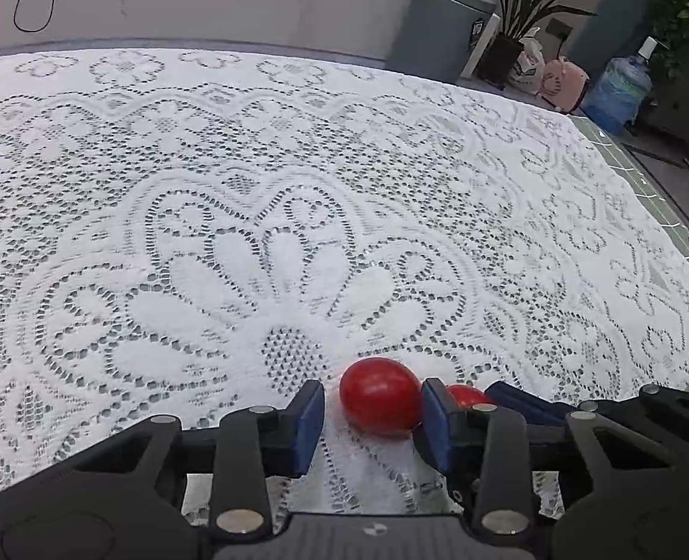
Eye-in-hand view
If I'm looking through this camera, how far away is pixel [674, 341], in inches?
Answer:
11.2
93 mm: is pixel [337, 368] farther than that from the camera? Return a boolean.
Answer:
True
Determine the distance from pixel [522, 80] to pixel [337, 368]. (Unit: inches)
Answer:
78.7
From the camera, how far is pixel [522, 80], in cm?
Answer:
177.1
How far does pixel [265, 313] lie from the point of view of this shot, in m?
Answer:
0.195
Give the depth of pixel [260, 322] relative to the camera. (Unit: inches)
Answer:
7.5
